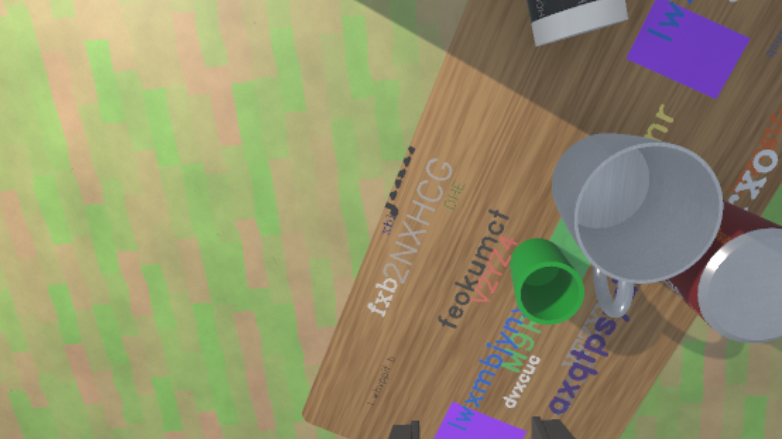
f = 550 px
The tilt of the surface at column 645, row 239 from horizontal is 87 deg.
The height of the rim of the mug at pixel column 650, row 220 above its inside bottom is 10.8 cm.
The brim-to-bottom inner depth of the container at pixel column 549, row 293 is 6.4 cm.
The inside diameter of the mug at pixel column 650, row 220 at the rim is 8.0 cm.
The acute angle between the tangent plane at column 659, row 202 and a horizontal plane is 86 deg.
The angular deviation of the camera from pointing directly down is 15 deg.
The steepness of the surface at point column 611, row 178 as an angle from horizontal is 0 deg.
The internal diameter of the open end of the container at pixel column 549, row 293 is 4.0 cm.
